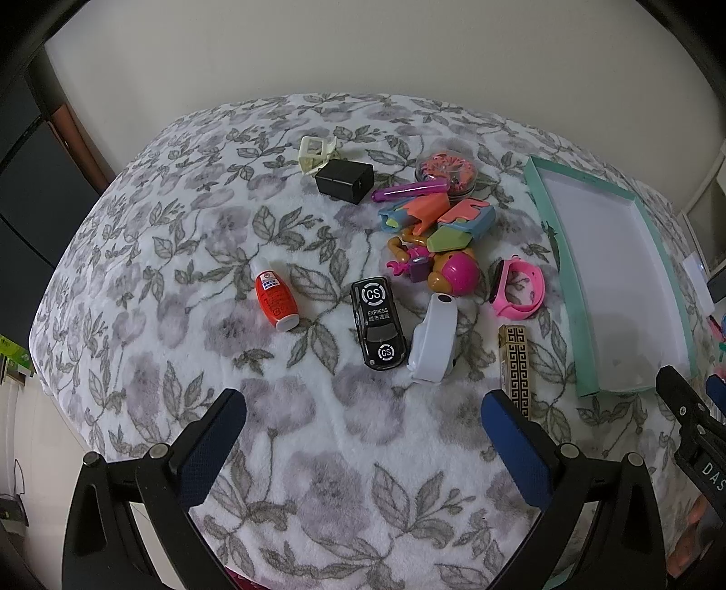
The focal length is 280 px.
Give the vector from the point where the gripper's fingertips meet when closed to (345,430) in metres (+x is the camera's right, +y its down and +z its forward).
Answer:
(-0.011, 0.051, 0.059)

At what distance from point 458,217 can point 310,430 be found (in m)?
0.214

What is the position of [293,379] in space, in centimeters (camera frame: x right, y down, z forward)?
(-5.3, 5.2, 20.8)

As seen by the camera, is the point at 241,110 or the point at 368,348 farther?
the point at 241,110

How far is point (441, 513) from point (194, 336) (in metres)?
0.256

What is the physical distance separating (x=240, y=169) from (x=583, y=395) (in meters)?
0.479

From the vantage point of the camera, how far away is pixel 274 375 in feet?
0.689

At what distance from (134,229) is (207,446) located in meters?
0.413

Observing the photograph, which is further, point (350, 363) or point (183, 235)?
point (183, 235)

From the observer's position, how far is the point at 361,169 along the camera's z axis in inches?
10.35

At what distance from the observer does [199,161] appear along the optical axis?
14.15 inches

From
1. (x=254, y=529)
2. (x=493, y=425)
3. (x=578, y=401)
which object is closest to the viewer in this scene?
(x=493, y=425)

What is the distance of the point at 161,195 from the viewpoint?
1.092ft

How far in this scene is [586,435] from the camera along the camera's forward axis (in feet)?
0.547

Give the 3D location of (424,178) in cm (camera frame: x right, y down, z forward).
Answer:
(6.6, -14.0, 26.5)

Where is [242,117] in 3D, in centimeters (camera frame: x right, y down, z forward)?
(-23.5, -38.3, 41.5)

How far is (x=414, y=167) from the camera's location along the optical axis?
303 mm

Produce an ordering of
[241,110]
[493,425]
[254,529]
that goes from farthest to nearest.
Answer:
1. [241,110]
2. [254,529]
3. [493,425]

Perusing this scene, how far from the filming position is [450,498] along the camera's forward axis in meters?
0.162

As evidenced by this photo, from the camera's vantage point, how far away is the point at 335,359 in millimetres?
213

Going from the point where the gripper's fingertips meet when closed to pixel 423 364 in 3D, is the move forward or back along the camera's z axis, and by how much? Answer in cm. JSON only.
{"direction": "forward", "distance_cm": 4.2}

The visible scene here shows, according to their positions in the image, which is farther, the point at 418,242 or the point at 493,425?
the point at 418,242

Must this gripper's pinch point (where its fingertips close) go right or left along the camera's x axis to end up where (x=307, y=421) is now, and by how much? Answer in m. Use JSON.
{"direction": "left", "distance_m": 0.040}

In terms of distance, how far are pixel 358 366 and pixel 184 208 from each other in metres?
0.318

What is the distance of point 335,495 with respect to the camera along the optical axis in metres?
0.169

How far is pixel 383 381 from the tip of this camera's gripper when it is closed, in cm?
7.7

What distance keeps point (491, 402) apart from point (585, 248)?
27.1cm
